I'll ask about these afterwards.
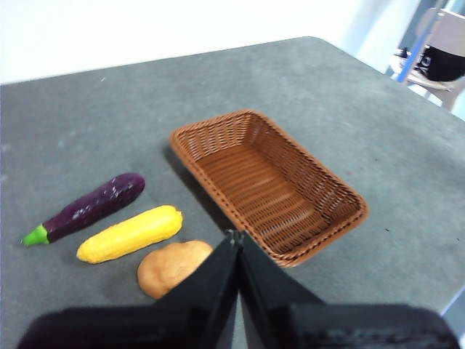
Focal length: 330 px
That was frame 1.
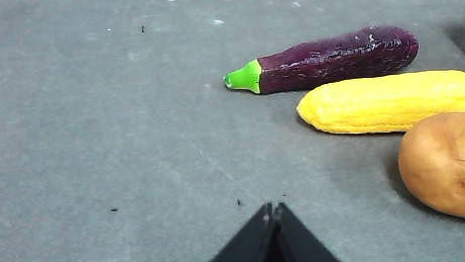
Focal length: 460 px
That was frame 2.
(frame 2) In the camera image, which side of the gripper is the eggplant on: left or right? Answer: Right.
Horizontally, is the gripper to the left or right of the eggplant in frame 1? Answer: Right.
